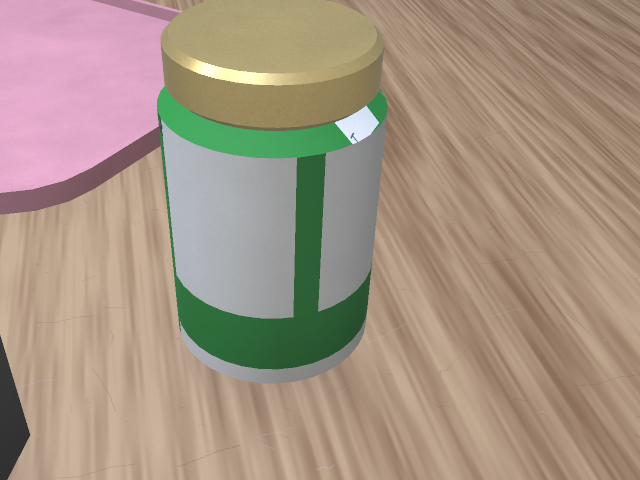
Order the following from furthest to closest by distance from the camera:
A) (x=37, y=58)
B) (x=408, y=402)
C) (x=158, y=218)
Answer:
(x=37, y=58) > (x=158, y=218) > (x=408, y=402)

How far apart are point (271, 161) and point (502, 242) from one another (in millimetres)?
148

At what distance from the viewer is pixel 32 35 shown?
1.453 ft

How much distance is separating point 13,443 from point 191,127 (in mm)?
101

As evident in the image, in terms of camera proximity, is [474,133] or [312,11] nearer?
[312,11]

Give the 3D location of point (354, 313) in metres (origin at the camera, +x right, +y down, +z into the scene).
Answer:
(0.011, 0.022, 0.231)

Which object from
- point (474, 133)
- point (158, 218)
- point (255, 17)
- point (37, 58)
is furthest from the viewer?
point (37, 58)

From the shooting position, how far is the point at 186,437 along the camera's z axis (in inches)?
8.67

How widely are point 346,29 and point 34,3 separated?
35.8cm

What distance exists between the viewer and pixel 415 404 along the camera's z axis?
23.3 cm

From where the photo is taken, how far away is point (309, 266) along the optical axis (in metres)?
0.205

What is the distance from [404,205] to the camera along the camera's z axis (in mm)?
321

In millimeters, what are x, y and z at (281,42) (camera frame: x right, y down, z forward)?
(-10, -49, 189)

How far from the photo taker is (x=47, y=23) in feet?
1.504

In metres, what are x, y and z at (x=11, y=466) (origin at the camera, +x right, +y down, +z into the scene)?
(-0.085, 0.062, 0.207)

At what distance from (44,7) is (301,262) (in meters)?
0.359

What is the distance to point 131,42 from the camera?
0.440 m

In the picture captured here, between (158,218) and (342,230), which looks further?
(158,218)

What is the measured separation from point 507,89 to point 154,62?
0.643 feet

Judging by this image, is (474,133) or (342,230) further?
(474,133)

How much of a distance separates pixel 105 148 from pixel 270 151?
183mm

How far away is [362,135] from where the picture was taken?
19.2 cm

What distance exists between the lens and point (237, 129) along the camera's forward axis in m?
0.184
